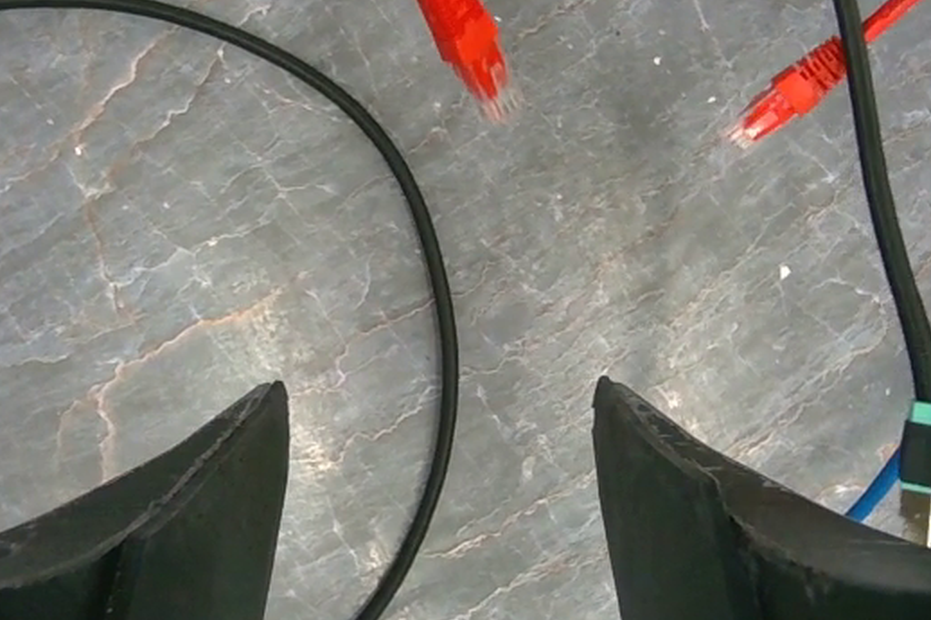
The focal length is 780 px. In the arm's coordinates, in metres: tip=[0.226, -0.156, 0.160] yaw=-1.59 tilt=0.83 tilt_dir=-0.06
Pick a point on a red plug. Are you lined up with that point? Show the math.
Red plug: at (459, 20)
Spot straight below the gripper: (427, 332)
Gap right in the image ~ 0.005 m
Gap up in the image ~ 0.083 m
Image right, in the arm's axes = (cos(yaw), sin(yaw)) = (cos(-1.59), sin(-1.59)) = (-0.019, -1.000)
Image up, in the arm's axes = (-sin(yaw), cos(yaw)) = (1.000, -0.019)
Move = gap right * image right + gap up * image up = 0.005 * (-0.019, -1.000) + 0.083 * (1.000, -0.019) = (0.083, -0.007) m
Target = tip + move = (0.226, -0.156) + (0.083, -0.007) = (0.309, -0.163) m
Distance to move = sqrt(0.083**2 + (-0.007)**2) = 0.083 m
Lined up (within 0.02 m)? 0.083 >= 0.02, so no
